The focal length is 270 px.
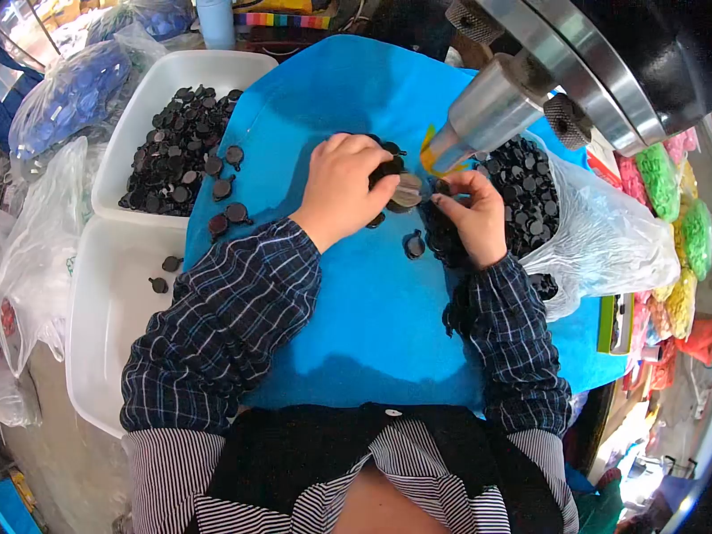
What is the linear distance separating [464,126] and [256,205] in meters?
0.244

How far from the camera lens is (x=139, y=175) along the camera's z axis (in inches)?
12.50

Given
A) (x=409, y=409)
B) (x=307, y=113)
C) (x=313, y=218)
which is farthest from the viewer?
(x=307, y=113)

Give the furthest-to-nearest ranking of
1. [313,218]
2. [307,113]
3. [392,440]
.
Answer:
1. [307,113]
2. [313,218]
3. [392,440]

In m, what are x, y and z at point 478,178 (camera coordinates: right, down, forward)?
(0.143, -0.102, 0.284)

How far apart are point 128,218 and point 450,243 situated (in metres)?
0.481

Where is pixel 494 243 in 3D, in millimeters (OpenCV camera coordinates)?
(157, -27, 280)

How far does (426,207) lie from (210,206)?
27.6 cm

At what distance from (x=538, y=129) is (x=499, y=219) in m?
0.312

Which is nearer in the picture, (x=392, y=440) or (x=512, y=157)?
(x=392, y=440)

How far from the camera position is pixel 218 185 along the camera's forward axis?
0.974 ft

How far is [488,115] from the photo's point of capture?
15.0cm

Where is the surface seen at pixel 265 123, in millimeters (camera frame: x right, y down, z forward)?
(-116, -191, 311)

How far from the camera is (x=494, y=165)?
384 millimetres

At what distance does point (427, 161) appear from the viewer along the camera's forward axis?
9.27 inches

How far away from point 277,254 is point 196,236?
0.133 m

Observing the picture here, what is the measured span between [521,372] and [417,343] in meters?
0.140

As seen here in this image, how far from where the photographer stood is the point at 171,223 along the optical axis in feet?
1.084

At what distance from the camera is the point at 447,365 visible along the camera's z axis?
320 mm

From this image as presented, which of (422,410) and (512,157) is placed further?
(512,157)

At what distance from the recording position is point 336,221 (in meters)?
0.259

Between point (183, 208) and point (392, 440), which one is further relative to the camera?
point (183, 208)

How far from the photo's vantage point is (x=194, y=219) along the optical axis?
0.290 meters
